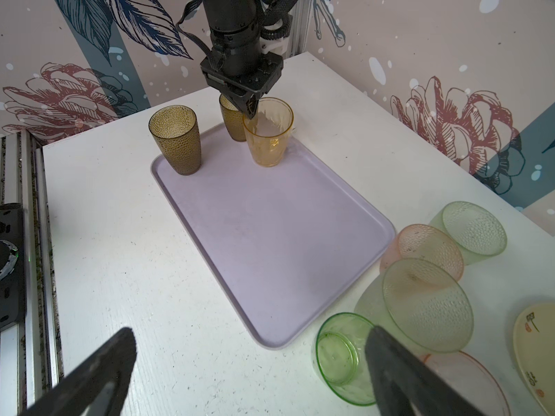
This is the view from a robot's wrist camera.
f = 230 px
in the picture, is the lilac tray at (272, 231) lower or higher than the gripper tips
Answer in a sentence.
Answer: In the picture, the lilac tray at (272, 231) appears higher than the gripper tips.
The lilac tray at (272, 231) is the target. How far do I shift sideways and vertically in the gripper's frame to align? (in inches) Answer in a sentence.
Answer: The sideways and vertical offset from the gripper's axis to the lilac tray at (272, 231) is 1.5 in right and 4.8 in down.
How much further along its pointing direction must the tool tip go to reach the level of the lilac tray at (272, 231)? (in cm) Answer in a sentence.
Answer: In the pointing direction, the distance still to close between the jaws and the lilac tray at (272, 231) is 26.0 cm.
